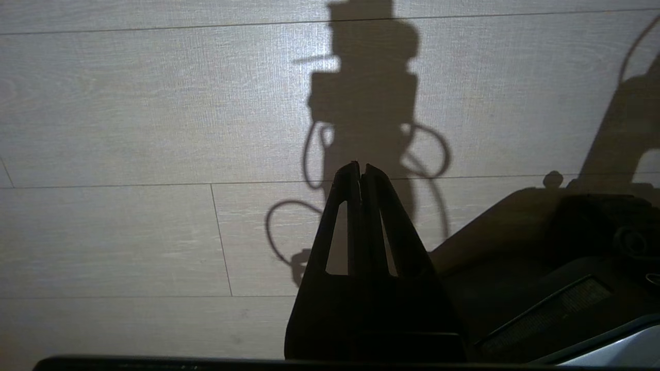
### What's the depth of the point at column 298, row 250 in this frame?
51.1 cm.

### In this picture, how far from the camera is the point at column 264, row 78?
41.4 cm.

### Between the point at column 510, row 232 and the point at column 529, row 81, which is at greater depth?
The point at column 510, row 232.

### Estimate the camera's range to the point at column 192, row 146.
44.9 cm.

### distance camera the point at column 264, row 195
47.5 cm.

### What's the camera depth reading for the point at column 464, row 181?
46.3 cm.

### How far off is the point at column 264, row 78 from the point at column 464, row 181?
29.8 cm.

